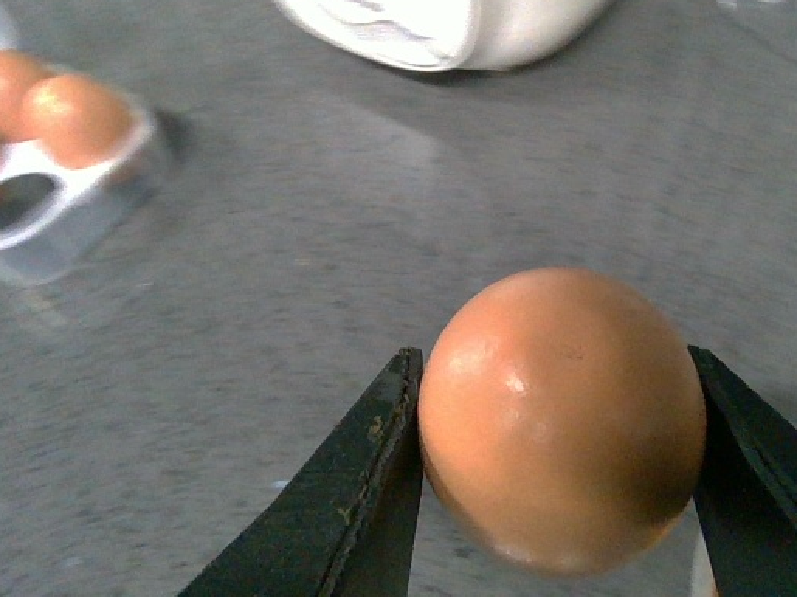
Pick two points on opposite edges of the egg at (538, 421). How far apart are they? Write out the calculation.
True span: about 3.8 cm
Edge pixels: (419, 421), (704, 421)
Apparent span = 704 - 419 = 285 px
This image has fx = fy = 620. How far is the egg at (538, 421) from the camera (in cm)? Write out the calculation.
Distance from the camera = focal length * true span / apparent span = 620 * 3.8 / 285 = 8.3 cm
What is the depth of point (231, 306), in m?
0.28
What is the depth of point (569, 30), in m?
0.32
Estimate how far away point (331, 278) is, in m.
0.28
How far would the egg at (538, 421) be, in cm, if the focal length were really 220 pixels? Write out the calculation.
Distance from the camera = focal length * true span / apparent span = 220 * 3.8 / 285 = 2.9 cm
